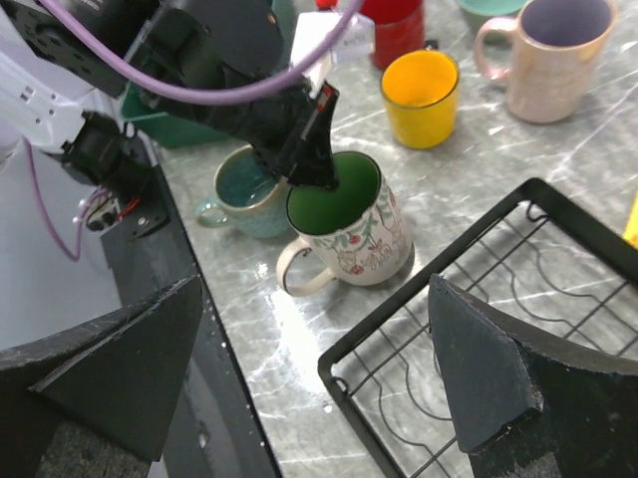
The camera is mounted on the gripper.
Which direction, right or left, would a robot push the grey-teal mug near (262, 219) to get it to the yellow mug near (420, 82)? -> right
In this photo, is the gripper on the right or the left side of the handle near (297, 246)? -> right
